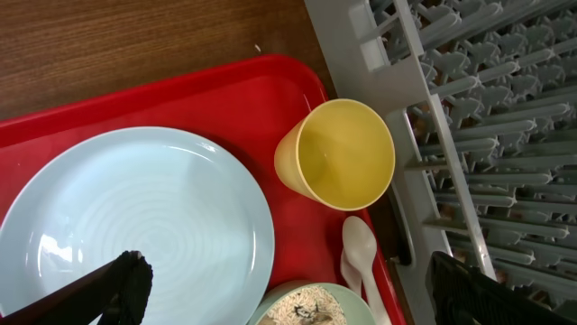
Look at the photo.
To get the pale green round bowl @ 353,305 over to the red plastic serving tray @ 237,103, would it have to go right or left in the image?
A: left B: right
Answer: A
Does the pale green round bowl @ 353,305 need to move down or up in the image so that it reaches the red plastic serving tray @ 237,103?
A: down B: up
Answer: B
Would a 5 centimeters advance of the gripper leave its fingertips short of the spot where they're even with the pale green round bowl @ 353,305?
A: No B: Yes
Answer: B
